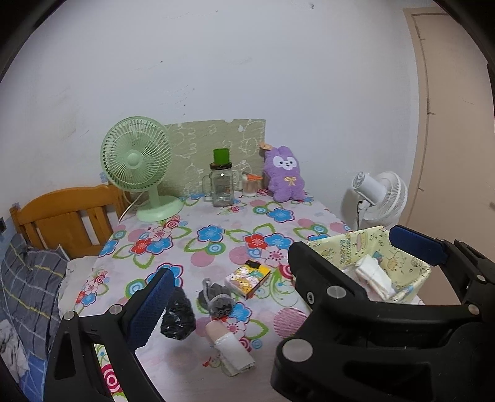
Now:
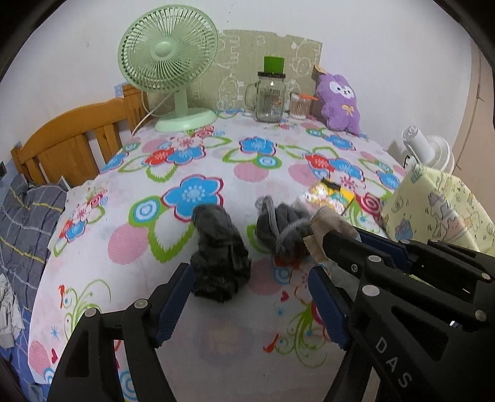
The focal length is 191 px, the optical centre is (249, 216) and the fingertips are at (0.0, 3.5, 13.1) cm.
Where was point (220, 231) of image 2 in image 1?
[175, 303]
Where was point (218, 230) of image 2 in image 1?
[174, 302]
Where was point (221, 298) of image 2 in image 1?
[178, 338]
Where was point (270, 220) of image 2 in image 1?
[204, 295]
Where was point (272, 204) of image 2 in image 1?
[205, 286]
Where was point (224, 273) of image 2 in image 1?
[178, 324]
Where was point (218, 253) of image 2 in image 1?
[174, 313]
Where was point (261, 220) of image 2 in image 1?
[200, 295]
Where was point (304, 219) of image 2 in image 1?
[223, 294]
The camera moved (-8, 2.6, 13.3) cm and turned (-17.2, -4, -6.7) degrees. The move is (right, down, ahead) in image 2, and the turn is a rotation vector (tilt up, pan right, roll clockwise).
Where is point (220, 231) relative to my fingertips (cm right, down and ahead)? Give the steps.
Same point in image 1: (175, 303)
Lens distortion: too large to triangulate
Depth ≈ 15.5 cm
Right of the camera = (x − centre x) × depth / focal length = (220 − 249) × 15.5 / 191 = -2.4 cm
Down from the camera = (y − centre y) × depth / focal length = (231 − 216) × 15.5 / 191 = 1.2 cm
From the fingertips = (right, down, depth) − fingertips = (-2.4, 1.2, 15.5) − (0.0, 3.5, 13.1) = (-2.4, -2.3, 2.4) cm
Between the fingers? no
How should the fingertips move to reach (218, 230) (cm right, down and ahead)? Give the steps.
Same point in image 1: (174, 302)
Lens distortion: too large to triangulate
Depth ≈ 15.5 cm
Right of the camera = (x − centre x) × depth / focal length = (218 − 249) × 15.5 / 191 = -2.5 cm
Down from the camera = (y − centre y) × depth / focal length = (230 − 216) × 15.5 / 191 = 1.1 cm
From the fingertips = (right, down, depth) − fingertips = (-2.5, 1.1, 15.5) − (0.0, 3.5, 13.1) = (-2.5, -2.4, 2.4) cm
Between the fingers? no
